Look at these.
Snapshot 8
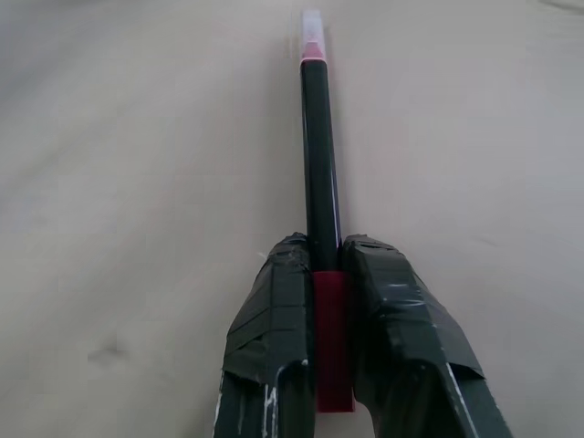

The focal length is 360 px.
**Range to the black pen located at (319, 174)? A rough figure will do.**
I'd estimate 10 centimeters.

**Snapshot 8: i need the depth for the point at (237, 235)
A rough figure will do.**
The depth is 10 centimeters.

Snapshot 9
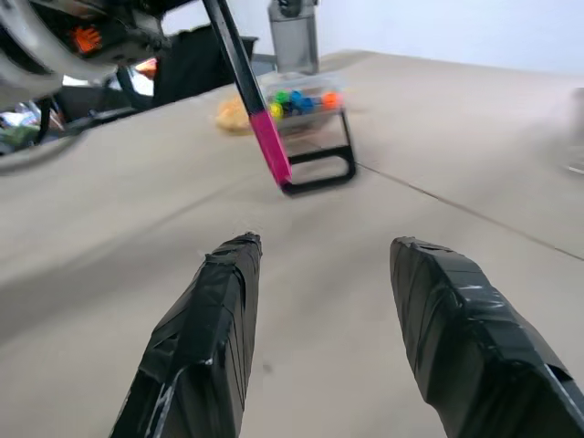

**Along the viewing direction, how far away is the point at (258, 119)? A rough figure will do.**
It's about 18 centimeters away.

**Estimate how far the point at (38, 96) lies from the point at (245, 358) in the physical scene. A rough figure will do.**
Best guess: 19 centimeters.

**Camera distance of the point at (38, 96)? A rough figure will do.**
It's roughly 18 centimeters from the lens.

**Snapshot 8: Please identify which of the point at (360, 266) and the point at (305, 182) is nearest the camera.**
Closer: the point at (360, 266)

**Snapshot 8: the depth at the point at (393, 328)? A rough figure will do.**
The point at (393, 328) sits about 6 centimeters away.

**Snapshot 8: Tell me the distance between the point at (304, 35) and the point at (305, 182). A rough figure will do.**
I'd say 6 centimeters.

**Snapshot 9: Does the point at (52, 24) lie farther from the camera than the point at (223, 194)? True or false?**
False.

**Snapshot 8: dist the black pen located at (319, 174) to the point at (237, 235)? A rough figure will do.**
Estimated: 3 centimeters.

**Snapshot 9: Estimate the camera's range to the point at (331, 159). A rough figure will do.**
Its depth is about 36 centimeters.

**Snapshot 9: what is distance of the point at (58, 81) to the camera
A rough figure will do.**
It's roughly 18 centimeters from the lens.

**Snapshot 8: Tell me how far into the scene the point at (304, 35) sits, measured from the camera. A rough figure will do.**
I'd estimate 13 centimeters.

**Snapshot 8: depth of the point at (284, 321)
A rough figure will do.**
It's 6 centimeters away.

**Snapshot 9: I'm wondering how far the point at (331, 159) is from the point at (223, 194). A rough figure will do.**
Estimated: 11 centimeters.

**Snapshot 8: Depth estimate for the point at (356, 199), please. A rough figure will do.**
I'd say 11 centimeters.

